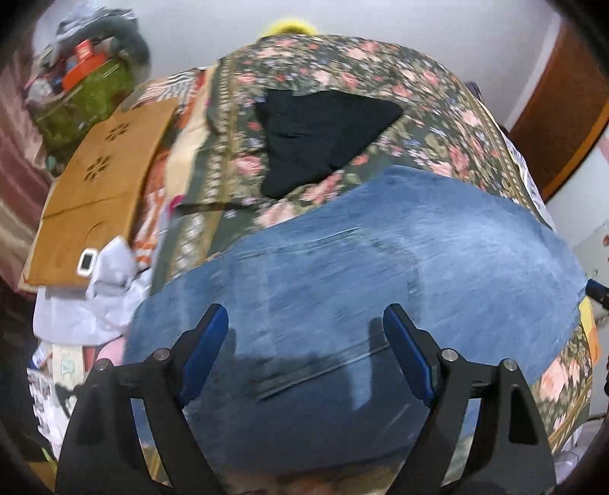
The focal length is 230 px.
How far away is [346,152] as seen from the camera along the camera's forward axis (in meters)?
0.331

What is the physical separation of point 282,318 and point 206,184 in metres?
0.225

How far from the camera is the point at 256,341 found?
13.8cm

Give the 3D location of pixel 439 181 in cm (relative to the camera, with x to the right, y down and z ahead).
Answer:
(15.0, -7.2, 22.5)

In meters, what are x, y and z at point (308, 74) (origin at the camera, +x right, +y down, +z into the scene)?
(0.006, -0.414, 0.460)

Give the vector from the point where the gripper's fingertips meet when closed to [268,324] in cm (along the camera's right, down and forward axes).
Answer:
(-2.4, 1.7, 1.5)

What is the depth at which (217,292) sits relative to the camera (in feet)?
0.583

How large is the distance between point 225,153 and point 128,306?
0.908ft

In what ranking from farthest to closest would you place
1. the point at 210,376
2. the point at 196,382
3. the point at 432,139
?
the point at 432,139 → the point at 210,376 → the point at 196,382

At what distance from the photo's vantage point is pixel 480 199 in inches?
8.74

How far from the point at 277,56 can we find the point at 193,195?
45.8 centimetres

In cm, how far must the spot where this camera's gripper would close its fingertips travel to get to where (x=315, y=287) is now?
3.2

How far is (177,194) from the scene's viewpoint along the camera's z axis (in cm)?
27.8

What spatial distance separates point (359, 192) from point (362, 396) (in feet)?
0.598

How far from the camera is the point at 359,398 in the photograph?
4.08 inches

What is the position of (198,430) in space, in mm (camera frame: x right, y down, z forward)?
(-68, 118, 103)

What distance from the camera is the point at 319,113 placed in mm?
399

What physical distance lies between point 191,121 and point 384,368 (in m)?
0.531

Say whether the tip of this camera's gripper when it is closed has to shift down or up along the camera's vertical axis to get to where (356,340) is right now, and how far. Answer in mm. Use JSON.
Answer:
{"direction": "down", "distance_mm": 21}

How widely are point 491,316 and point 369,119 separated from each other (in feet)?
1.085

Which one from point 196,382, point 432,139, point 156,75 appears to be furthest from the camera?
point 156,75

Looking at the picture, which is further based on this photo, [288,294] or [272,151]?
[272,151]

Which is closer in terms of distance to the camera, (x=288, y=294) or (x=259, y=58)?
(x=288, y=294)

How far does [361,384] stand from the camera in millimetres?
109

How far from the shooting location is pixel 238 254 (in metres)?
0.197

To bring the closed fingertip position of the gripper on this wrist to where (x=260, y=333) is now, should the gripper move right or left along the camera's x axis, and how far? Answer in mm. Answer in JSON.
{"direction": "left", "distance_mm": 29}

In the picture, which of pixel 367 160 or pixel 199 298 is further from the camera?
pixel 367 160
